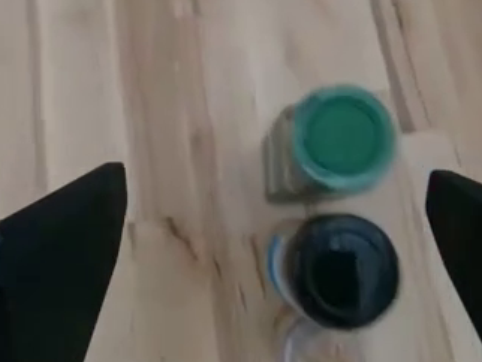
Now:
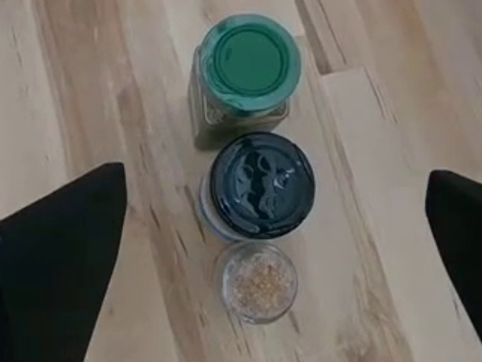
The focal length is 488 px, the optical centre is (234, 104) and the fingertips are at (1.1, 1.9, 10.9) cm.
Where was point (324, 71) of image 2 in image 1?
[406, 129]
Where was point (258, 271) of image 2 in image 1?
[325, 350]
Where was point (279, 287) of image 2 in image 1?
out of view
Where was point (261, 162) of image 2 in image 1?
[344, 247]
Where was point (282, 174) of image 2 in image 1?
[366, 265]
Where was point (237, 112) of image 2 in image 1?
[322, 187]
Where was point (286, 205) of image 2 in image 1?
[367, 298]
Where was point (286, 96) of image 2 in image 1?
[375, 176]
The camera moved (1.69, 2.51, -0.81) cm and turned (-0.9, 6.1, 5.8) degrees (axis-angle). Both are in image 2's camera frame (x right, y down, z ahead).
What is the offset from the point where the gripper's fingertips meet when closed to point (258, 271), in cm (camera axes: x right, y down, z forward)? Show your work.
Same point in image 1: (325, 350)
Lens distortion: small
With the camera's turn undone = (325, 350) rotated by (0.9, -6.1, -5.8) degrees = (295, 329)
Parallax in y = 329 - 271 = 58 px
Pixels from centre = 329 - 104 = 225 px
Depth = (focal length * move down - pixels from centre * move ahead) / parallax = (488 * 2.51 - 225 * (-0.81)) / 58 = (1224.88 - (-182.25)) / 58 = 1407.13 / 58 = 24.3 cm
Right of the camera = (x - centre x) * depth / focal length = (258 - 234) * 24.3 / 488 = 1.2 cm
Down from the camera = (y - centre y) * depth / focal length = (271 - 104) * 24.3 / 488 = 8.3 cm
From the fingertips = (right, down, depth) - fingertips = (1.2, 8.3, 24.3) - (1.1, 1.9, 10.9) = (0.1, 6.4, 13.4) cm
Between the fingers? no
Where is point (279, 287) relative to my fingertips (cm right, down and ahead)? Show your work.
Same point in image 1: out of view, so can't triangulate
Estimated depth: about 23.4 cm
Right of the camera = (x - centre x) * depth / focal length = (279 - 234) * 23.4 / 488 = 2.2 cm
Down from the camera = (y - centre y) * depth / focal length = (287 - 104) * 23.4 / 488 = 8.8 cm
From the fingertips = (right, down, depth) - fingertips = (2.2, 8.8, 23.4) - (1.1, 1.9, 10.9) = (1.1, 6.9, 12.5) cm
Between the fingers? no
